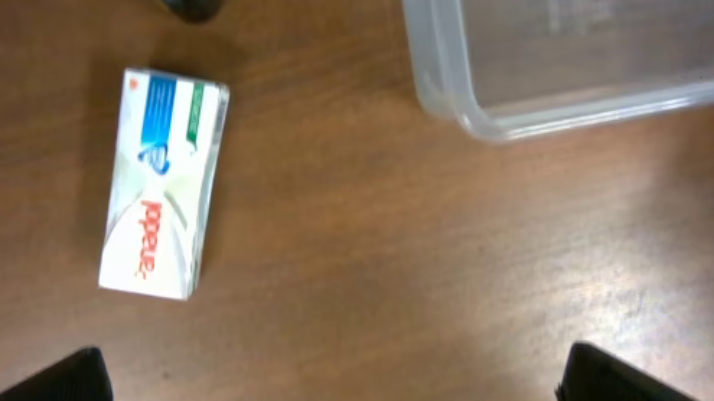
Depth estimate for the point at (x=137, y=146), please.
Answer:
Looking through the camera, the point at (x=137, y=146) is about 24.3 centimeters away.
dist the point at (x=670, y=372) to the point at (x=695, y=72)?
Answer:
The point at (x=670, y=372) and the point at (x=695, y=72) are 21.1 centimeters apart.
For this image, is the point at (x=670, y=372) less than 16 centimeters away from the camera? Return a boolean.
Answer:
False
